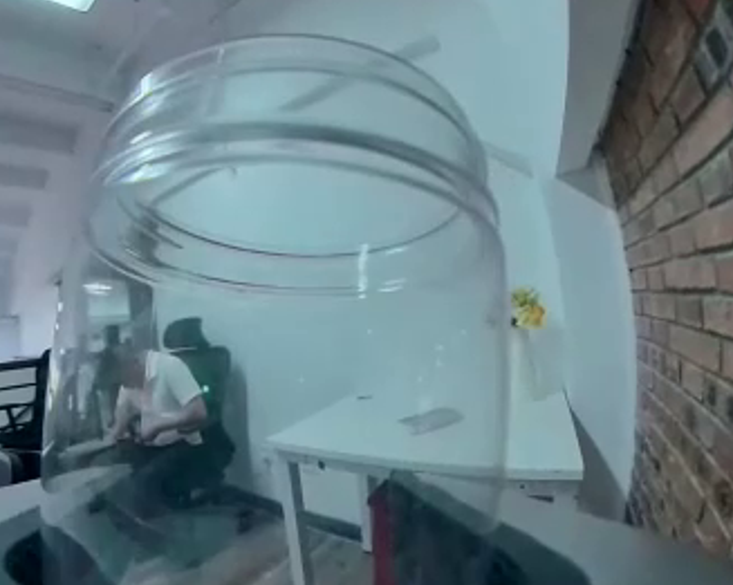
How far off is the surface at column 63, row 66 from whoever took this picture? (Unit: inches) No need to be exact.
It's roughly 66 in from the lens.
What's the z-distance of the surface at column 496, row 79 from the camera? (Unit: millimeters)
Looks like 1068 mm.
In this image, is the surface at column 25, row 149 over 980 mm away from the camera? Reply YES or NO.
YES
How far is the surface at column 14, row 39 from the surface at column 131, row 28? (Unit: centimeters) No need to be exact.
I get 92 cm.
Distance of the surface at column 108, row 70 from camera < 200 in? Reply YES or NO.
YES
